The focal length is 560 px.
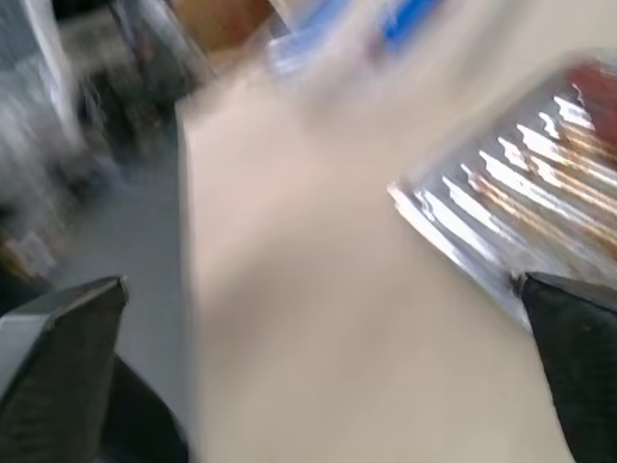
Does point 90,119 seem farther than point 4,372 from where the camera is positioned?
Yes

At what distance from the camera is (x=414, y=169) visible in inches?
14.45

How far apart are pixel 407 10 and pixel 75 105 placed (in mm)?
259

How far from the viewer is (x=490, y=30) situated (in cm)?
45.7

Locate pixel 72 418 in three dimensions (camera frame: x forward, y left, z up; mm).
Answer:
(73, 32, -25)

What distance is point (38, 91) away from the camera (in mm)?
333

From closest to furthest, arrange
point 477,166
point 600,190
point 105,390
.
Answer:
point 105,390, point 600,190, point 477,166

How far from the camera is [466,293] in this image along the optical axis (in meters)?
0.266

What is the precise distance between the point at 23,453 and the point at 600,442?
74 millimetres

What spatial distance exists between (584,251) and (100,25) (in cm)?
27.7

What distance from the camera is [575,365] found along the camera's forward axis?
3.23 inches

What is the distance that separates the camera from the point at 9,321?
0.072 m

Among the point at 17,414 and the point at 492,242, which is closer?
the point at 17,414

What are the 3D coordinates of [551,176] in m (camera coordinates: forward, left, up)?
(0.285, -0.125, 0.028)

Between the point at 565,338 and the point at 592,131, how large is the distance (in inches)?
9.51

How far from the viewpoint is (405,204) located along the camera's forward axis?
345mm

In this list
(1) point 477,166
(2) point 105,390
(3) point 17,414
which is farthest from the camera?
(1) point 477,166

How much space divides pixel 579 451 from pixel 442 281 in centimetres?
20.2

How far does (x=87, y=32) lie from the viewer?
0.310 meters

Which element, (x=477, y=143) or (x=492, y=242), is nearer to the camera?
(x=492, y=242)

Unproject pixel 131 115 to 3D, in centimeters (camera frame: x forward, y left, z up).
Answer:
(32.1, 10.3, 6.7)

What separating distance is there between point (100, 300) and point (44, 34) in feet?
0.893

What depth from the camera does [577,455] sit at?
0.082m
